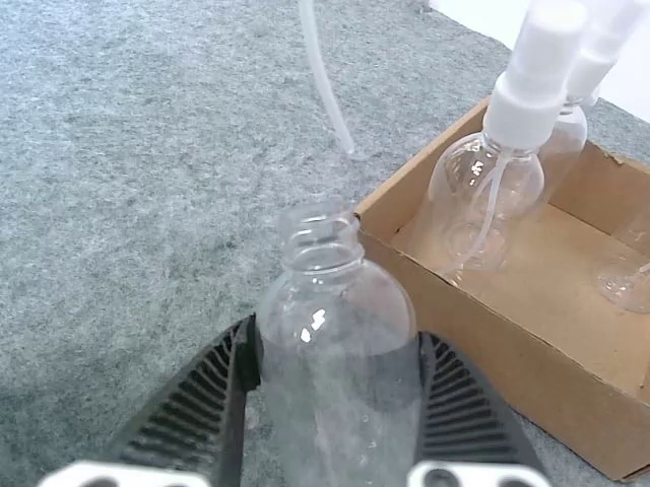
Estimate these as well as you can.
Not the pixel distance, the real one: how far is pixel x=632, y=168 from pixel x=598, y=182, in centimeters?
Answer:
2.0 cm
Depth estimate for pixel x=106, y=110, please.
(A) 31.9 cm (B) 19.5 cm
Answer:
(A)
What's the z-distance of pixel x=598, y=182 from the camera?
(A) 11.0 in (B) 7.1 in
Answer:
(A)
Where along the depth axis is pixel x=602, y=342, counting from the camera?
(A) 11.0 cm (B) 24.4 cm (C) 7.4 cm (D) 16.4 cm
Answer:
(B)
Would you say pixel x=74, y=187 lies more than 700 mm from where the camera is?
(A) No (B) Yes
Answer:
(A)
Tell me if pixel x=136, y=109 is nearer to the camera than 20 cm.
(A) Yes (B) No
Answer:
(B)
